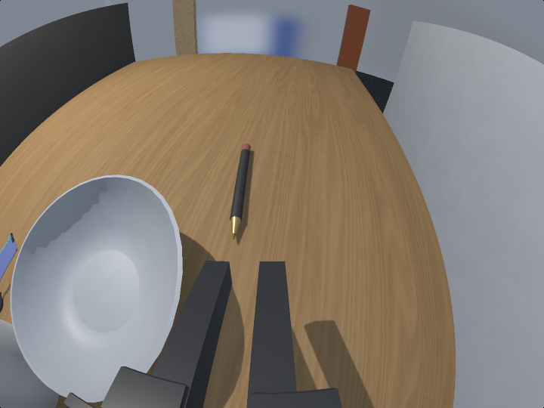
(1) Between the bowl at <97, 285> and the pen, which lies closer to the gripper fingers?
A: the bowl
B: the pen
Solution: B: the pen
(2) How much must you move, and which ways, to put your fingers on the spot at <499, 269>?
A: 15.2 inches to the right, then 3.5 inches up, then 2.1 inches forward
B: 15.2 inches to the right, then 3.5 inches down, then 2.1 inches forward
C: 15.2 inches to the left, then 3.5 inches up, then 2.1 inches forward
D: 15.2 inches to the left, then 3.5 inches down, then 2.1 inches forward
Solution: B: 15.2 inches to the right, then 3.5 inches down, then 2.1 inches forward
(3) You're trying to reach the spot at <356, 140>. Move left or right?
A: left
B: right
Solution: B: right
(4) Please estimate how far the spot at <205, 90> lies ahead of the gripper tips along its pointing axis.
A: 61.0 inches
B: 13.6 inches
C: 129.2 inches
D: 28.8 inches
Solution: B: 13.6 inches
